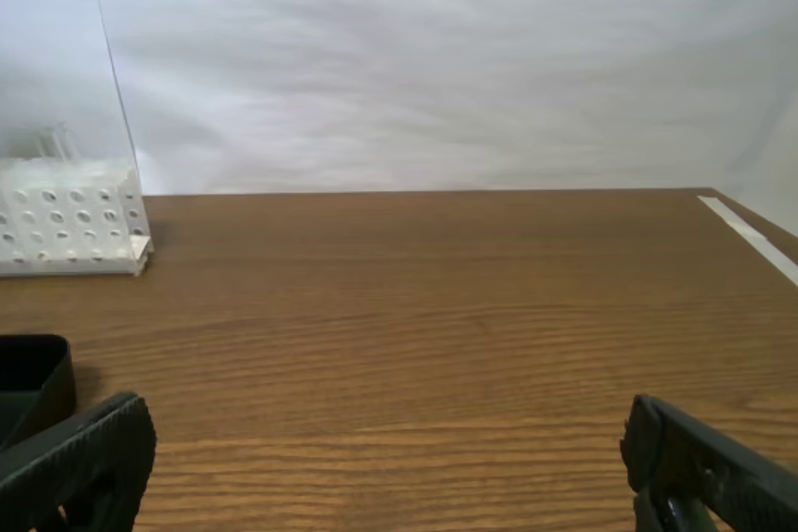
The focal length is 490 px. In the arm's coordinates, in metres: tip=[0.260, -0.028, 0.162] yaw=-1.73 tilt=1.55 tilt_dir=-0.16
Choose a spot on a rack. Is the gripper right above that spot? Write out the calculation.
Rack: pixel (32, 221)
Going straight down, the gripper lands: below the image
Error right in the image ≈ -0.307 m
Error up in the image ≈ 0.308 m
Image right, in the arm's axes = (cos(yaw), sin(yaw)) = (cos(-1.73), sin(-1.73)) = (-0.159, -0.987)
Image up, in the arm's axes = (-sin(yaw), cos(yaw)) = (0.987, -0.159)
Move = error right × image right + error up × image up = -0.307 × (-0.159, -0.987) + 0.308 × (0.987, -0.159) = (0.353, 0.254) m
Goal = tip + move = (0.260, -0.028) + (0.353, 0.254) = (0.613, 0.226) m
Length of the move = √(0.353² + 0.254²) = 0.435 m
Lined up (within 0.02 m)? 0.435 ≥ 0.02, so no
